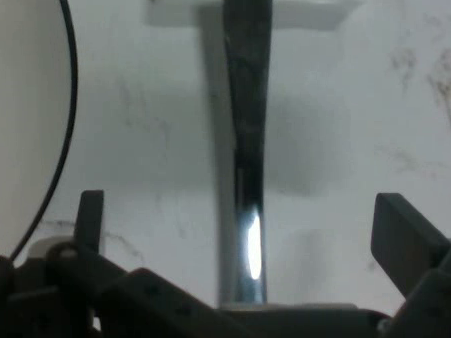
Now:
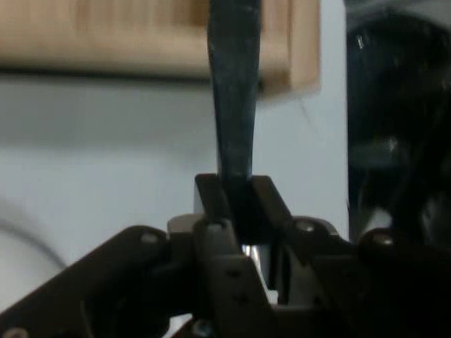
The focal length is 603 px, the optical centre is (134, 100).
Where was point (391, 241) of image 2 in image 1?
on the gripper
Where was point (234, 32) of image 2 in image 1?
moved
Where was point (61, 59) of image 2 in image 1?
out of view
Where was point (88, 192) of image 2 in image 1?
out of view
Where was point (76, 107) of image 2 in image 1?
out of view
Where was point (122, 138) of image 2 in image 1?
out of view
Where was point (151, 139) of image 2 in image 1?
out of view
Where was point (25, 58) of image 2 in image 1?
out of view
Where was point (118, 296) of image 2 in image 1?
moved
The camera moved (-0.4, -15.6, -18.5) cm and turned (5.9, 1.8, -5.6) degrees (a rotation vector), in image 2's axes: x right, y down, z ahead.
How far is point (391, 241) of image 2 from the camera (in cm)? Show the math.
In image 1: it moves with the camera, so can't triangulate
Estimated depth ≈ 13.7 cm
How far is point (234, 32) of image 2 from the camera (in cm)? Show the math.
In image 1: it moved, so can't triangulate
Estimated depth ≈ 16.1 cm
